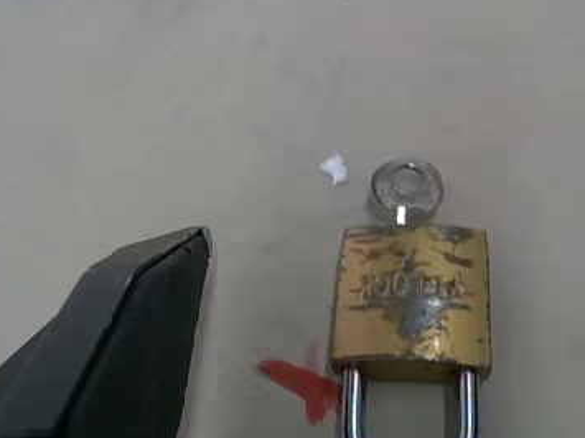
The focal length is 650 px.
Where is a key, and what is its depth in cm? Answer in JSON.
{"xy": [407, 186], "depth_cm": 11.6}
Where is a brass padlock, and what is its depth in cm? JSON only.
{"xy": [411, 302], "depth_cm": 9.6}
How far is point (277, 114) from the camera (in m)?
0.130
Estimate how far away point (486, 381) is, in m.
0.100
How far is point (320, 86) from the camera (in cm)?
13.3
